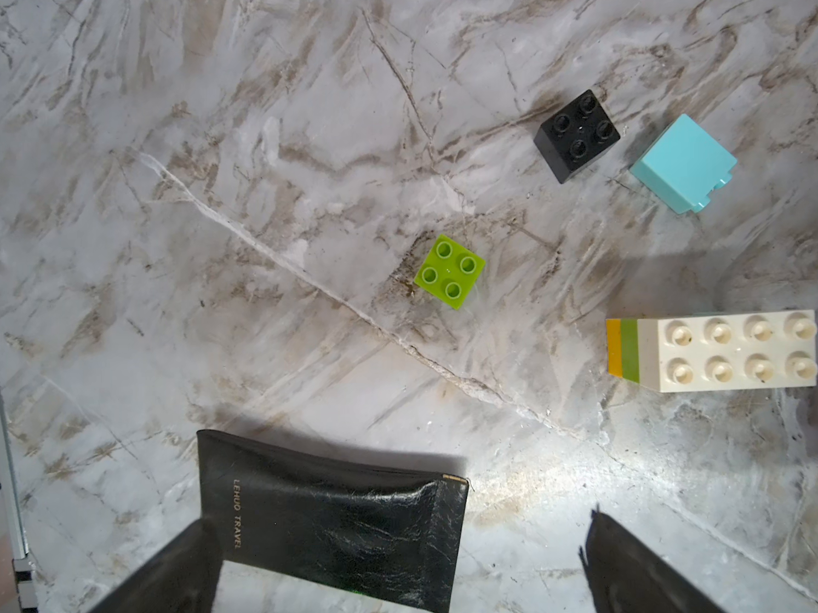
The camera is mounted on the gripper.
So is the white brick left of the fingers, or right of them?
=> right
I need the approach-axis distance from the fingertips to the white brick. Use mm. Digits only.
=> 80
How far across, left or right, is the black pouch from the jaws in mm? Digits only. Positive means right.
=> -44
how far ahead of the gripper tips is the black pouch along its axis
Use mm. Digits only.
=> 90
